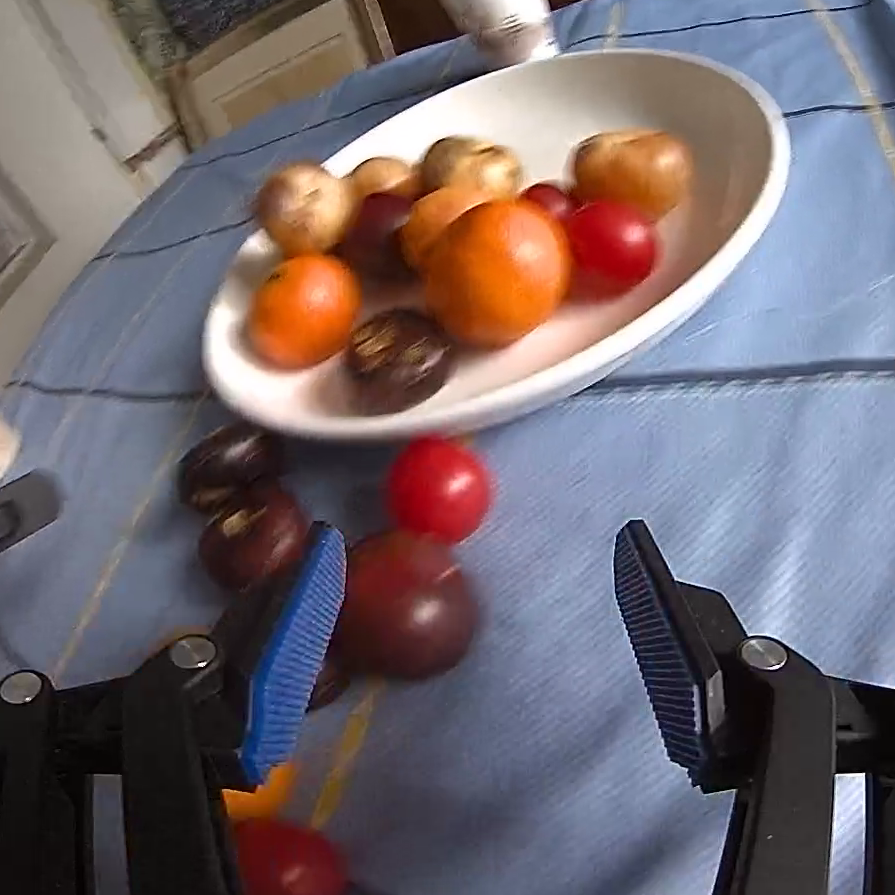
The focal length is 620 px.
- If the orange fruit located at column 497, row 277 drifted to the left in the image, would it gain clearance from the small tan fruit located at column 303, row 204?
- No.
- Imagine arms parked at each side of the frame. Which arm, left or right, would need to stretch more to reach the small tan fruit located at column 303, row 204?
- Right.
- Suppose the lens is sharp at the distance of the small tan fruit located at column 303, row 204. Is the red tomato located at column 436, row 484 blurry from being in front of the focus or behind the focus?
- In front of the focus.
